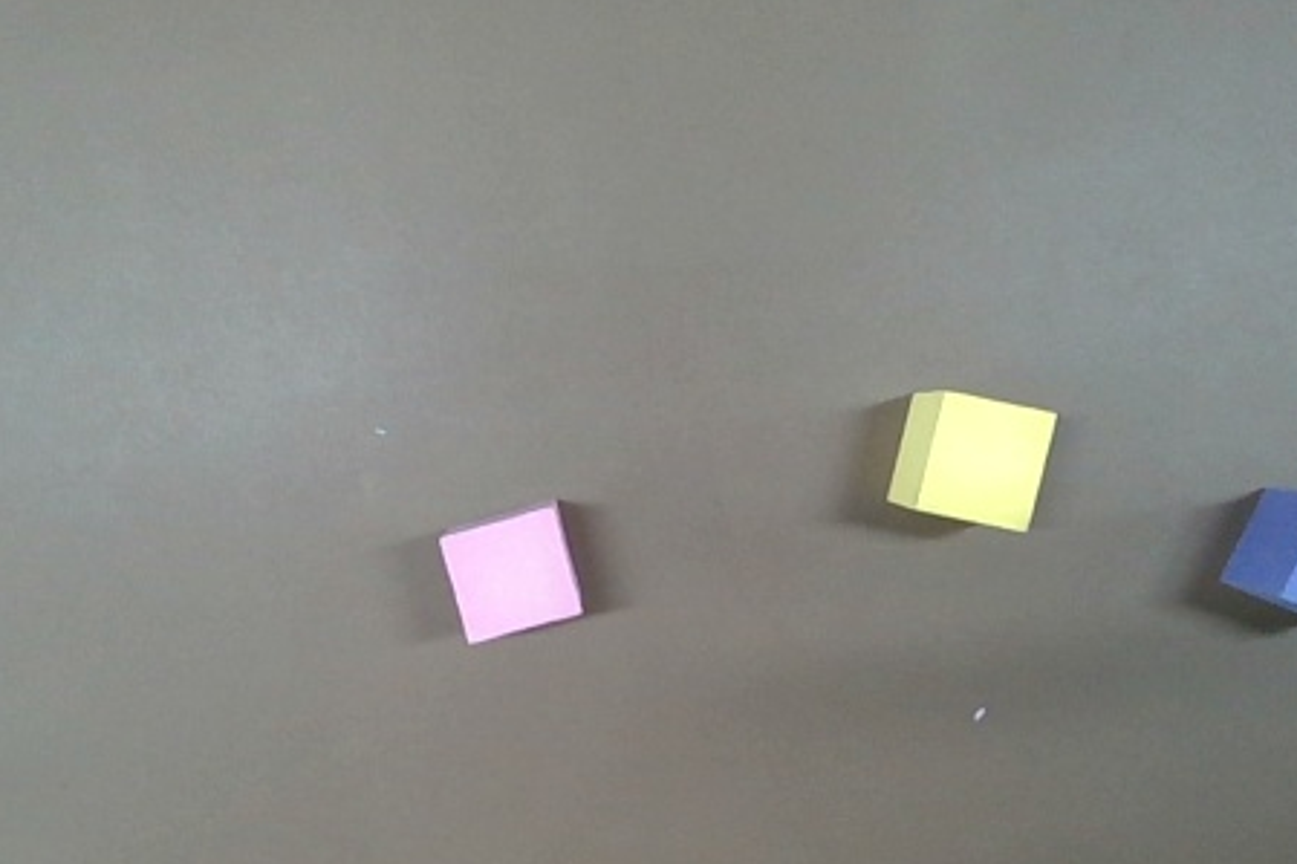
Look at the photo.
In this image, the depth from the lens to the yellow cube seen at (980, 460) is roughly 576 mm.
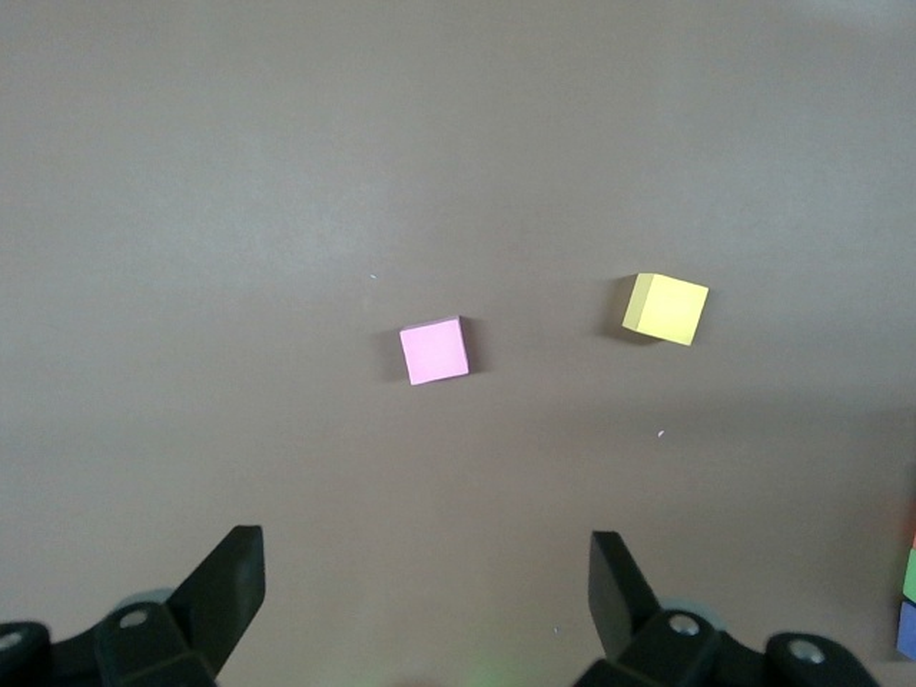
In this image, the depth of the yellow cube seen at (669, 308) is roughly 577 mm.
